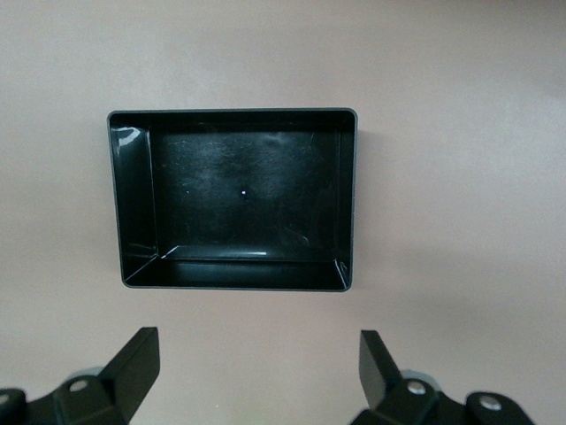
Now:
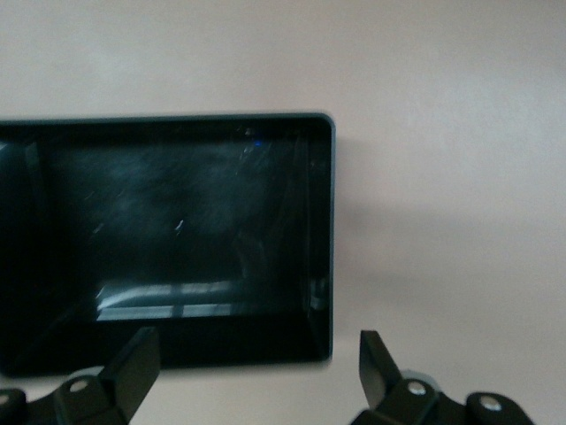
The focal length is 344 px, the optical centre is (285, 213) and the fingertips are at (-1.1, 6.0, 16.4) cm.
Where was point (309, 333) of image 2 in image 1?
[335, 273]
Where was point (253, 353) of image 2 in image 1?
[294, 281]
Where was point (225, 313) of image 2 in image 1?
[273, 258]
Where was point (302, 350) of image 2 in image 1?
[329, 282]
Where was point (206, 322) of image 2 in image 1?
[259, 263]
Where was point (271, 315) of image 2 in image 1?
[307, 262]
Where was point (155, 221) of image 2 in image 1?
[227, 188]
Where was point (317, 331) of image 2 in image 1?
[341, 272]
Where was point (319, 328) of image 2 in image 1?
[342, 270]
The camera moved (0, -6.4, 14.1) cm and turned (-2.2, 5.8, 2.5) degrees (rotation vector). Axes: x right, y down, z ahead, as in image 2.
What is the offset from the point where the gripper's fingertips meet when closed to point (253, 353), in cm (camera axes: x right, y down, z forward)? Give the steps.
Same point in image 1: (294, 281)
Lens distortion: small
With the camera's turn undone = (294, 281) rotated by (2.2, -5.8, -2.5) degrees = (262, 268)
Disparity in y = 268 - 353 = -85 px
Pixels from centre = 268 - 213 = 55 px
Depth = (focal length * move down - pixels from centre * move ahead) / disparity = (344 * (-6.4) - 55 * 14.1) / (-85) = (-2201.6 - 775.5) / (-85) = -2977.1 / (-85) = 35.0 cm
Right of the camera = (x - centre x) * depth / focal length = (253 - 285) * 35.0 / 344 = -3.3 cm
Down from the camera = (y - centre y) * depth / focal length = (353 - 213) * 35.0 / 344 = 14.2 cm
Offset = (right, down, depth) - fingertips = (-3.3, 14.2, 35.0) - (-1.1, 6.0, 16.4) = (-2.2, 8.2, 18.6) cm
Between the fingers? no
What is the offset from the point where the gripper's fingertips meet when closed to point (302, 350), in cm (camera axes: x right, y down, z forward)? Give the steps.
Same point in image 1: (329, 282)
Lens distortion: small
With the camera's turn undone = (329, 282) rotated by (2.2, -5.8, -2.5) degrees = (296, 267)
Disparity in y = 267 - 350 = -83 px
Pixels from centre = 267 - 213 = 54 px
Depth = (focal length * move down - pixels from centre * move ahead) / disparity = (344 * (-6.4) - 54 * 14.1) / (-83) = (-2201.6 - 761.4) / (-83) = -2963 / (-83) = 35.7 cm
Right of the camera = (x - centre x) * depth / focal length = (302 - 285) * 35.7 / 344 = 1.8 cm
Down from the camera = (y - centre y) * depth / focal length = (350 - 213) * 35.7 / 344 = 14.2 cm
Offset = (right, down, depth) - fingertips = (1.8, 14.2, 35.7) - (-1.1, 6.0, 16.4) = (2.9, 8.2, 19.3) cm
Between the fingers? no
